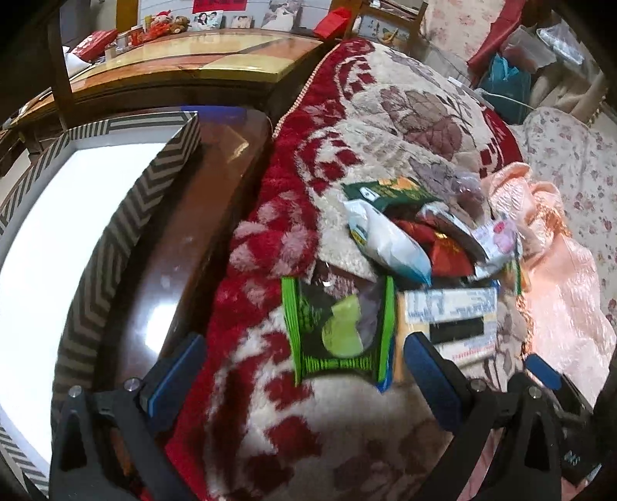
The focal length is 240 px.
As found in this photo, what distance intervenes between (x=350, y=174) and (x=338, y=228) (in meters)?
0.08

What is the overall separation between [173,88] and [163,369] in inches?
22.49

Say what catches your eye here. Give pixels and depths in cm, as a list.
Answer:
- green packet [339, 332]: 12.7 cm
- dark table [201, 239]: 15.0 cm

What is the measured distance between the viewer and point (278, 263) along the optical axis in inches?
6.31

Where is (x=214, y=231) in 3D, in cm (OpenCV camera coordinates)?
(-6.3, -2.3, 15.5)

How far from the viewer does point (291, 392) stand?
4.91 inches

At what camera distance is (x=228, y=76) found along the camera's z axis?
0.33 metres

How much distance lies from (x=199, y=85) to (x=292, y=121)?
0.926 ft

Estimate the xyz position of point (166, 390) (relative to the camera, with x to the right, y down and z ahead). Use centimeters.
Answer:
(-5.0, 4.5, 6.6)

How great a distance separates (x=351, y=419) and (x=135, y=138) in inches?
12.71

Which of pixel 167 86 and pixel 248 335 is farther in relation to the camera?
pixel 167 86

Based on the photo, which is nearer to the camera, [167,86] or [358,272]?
[358,272]

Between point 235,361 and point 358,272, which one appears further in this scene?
point 358,272

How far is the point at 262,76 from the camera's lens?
33.1 centimetres

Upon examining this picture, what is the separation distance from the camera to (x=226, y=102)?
40.4 centimetres

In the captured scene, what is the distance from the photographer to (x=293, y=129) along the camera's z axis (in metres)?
0.28

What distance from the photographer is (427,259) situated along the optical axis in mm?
131

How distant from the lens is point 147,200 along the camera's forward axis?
5.32 inches
